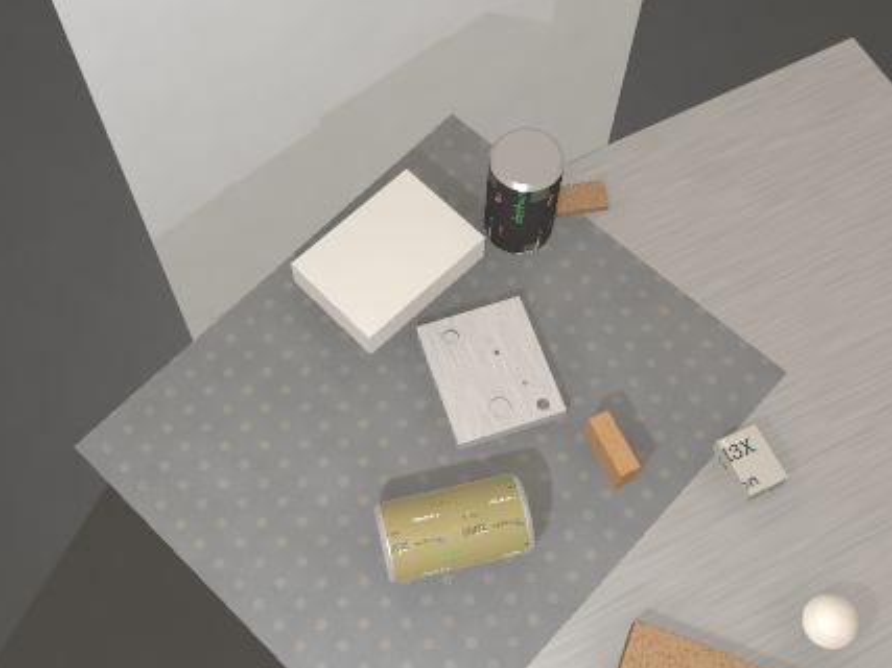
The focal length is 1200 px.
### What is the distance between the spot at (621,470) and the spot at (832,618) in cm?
20 cm

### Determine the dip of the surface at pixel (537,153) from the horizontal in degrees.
0 degrees

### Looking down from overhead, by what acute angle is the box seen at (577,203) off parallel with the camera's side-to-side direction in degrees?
9 degrees

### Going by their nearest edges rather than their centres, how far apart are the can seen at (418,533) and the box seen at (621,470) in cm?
8 cm

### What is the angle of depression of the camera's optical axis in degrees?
65 degrees

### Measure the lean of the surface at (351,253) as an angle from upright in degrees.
90 degrees

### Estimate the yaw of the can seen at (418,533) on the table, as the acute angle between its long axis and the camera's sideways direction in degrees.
14 degrees

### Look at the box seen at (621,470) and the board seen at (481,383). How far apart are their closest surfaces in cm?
2 cm

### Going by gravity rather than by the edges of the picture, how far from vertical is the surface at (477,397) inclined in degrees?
89 degrees

